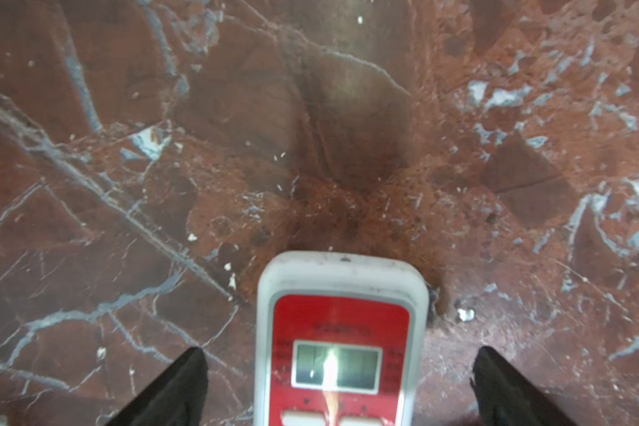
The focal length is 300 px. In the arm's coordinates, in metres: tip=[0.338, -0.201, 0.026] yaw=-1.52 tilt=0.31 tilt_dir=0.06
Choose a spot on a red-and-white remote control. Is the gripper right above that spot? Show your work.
Red-and-white remote control: at (340, 321)
Where the gripper would land: (337, 365)
Error right in the picture ≈ 0.001 m
Error up in the picture ≈ 0.014 m
Picture right, in the arm's axes = (cos(yaw), sin(yaw)) = (cos(-1.52), sin(-1.52)) = (0.051, -0.999)
Picture up, in the arm's axes = (-sin(yaw), cos(yaw)) = (0.999, 0.051)
Move = error right × picture right + error up × picture up = 0.001 × (0.051, -0.999) + 0.014 × (0.999, 0.051) = (0.014, 0.000) m
Goal = tip + move = (0.338, -0.201) + (0.014, 0.000) = (0.352, -0.201) m
Distance to move = √(0.014² + 0.000²) = 0.014 m
Lined up (within 0.02 m)? 0.014 < 0.02, so yes
